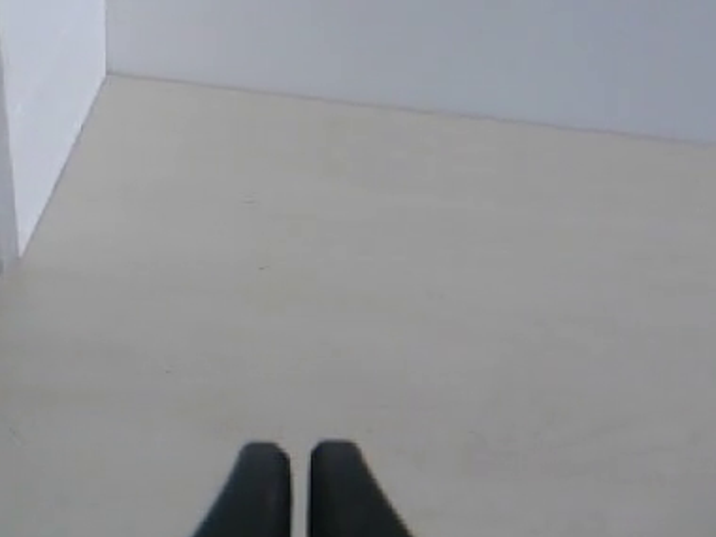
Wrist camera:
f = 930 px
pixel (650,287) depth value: 22.6 inches
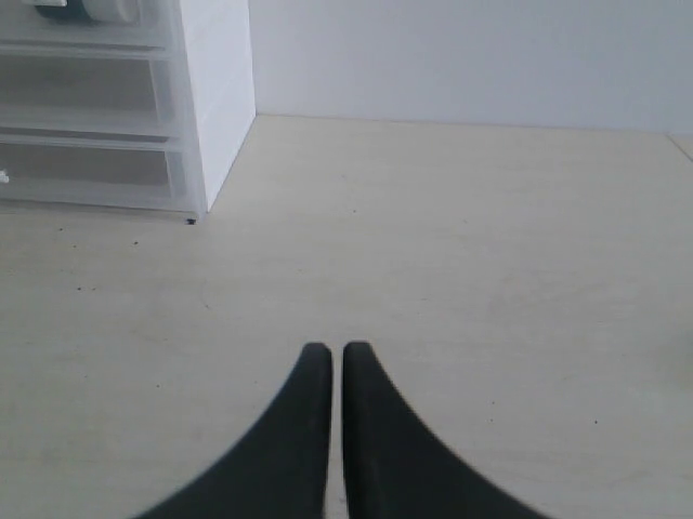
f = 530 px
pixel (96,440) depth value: 11.7 inches
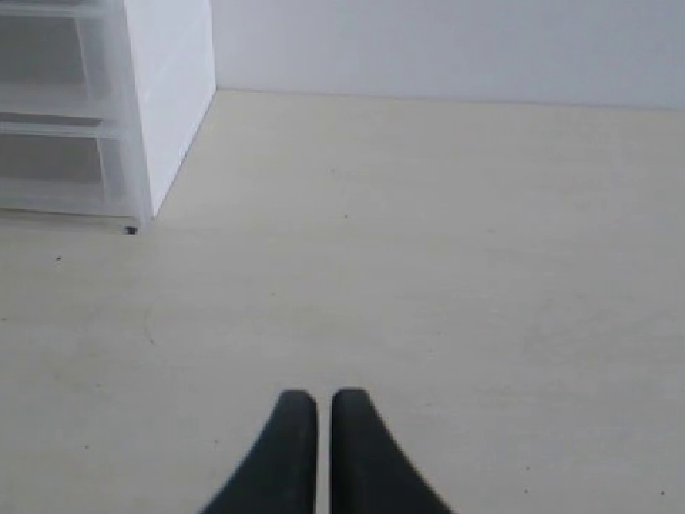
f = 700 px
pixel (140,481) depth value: 12.4 inches
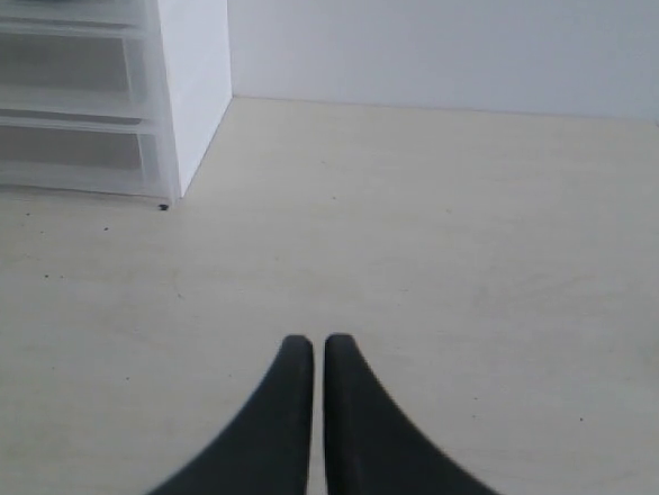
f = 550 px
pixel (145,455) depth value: 11.5 inches
